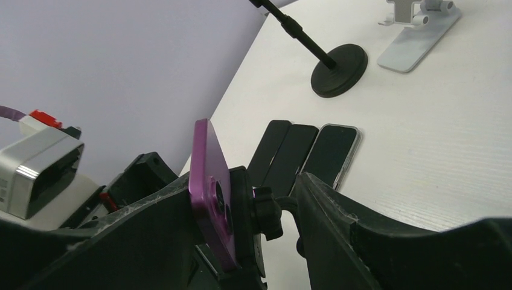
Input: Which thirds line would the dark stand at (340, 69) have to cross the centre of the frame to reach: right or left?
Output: Left.
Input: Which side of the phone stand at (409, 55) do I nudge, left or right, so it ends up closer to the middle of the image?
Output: Right.
